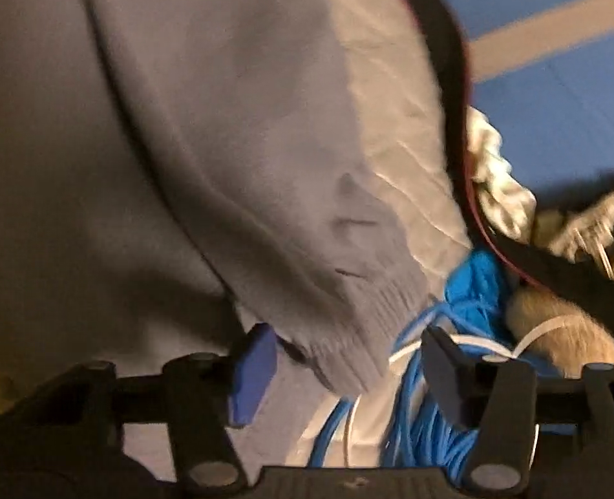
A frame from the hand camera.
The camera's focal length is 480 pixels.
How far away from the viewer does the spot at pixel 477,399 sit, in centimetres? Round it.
8 centimetres or so.
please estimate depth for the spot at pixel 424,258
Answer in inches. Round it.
14 inches or so.
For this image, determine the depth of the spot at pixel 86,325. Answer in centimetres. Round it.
Approximately 12 centimetres.
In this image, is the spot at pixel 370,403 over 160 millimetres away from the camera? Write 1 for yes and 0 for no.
1
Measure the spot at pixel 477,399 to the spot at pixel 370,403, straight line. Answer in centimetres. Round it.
19 centimetres or so.
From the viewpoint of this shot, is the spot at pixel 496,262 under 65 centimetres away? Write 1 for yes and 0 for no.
1
